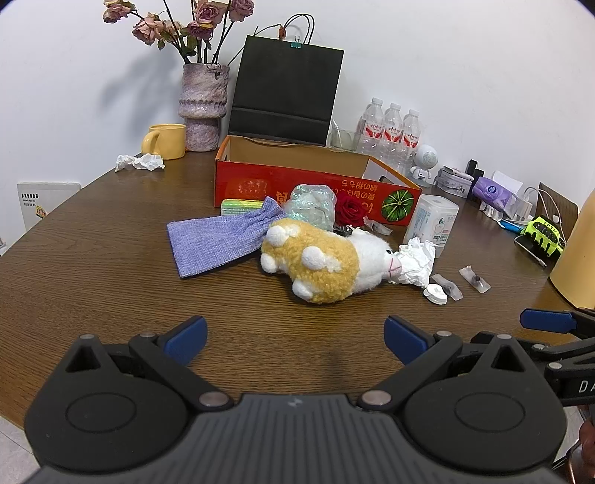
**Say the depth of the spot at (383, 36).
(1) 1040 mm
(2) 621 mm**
2

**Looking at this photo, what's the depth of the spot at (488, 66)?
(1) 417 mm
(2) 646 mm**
2

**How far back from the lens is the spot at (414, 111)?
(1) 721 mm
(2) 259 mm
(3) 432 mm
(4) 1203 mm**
1

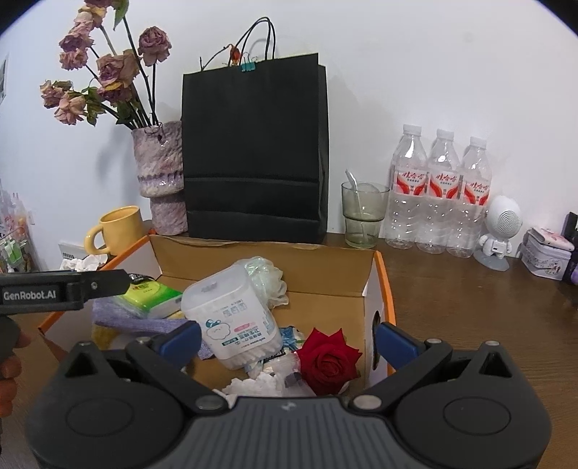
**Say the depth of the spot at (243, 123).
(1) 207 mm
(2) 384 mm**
2

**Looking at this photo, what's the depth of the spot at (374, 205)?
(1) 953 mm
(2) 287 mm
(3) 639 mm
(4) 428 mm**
4

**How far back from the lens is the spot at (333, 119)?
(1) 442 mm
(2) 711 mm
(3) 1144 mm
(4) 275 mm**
1

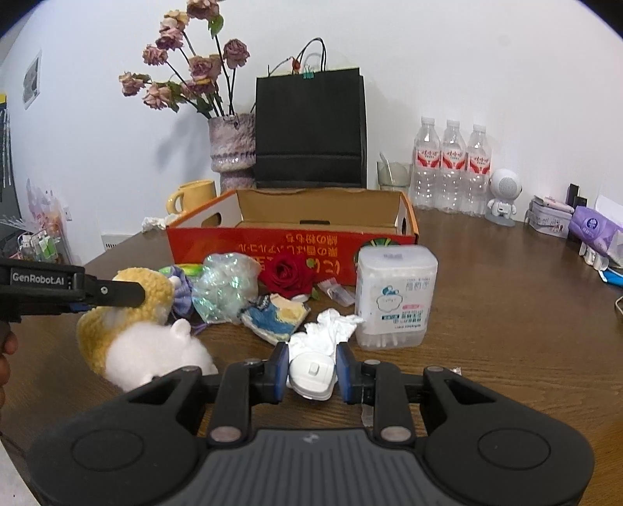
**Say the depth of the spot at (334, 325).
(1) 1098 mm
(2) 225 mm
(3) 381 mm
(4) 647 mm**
2

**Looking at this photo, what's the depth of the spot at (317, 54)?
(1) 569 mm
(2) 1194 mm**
1

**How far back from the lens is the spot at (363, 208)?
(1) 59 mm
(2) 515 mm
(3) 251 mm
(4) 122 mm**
2

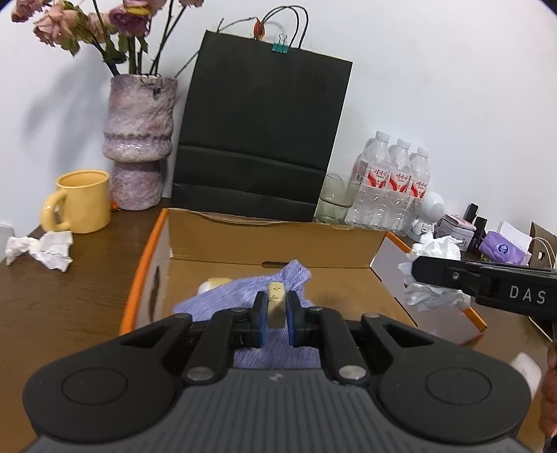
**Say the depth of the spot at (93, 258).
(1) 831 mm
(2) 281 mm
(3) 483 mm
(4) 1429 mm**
2

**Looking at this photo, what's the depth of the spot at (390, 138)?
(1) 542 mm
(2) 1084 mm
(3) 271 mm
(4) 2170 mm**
1

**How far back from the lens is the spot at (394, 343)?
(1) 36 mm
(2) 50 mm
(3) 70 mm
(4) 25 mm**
3

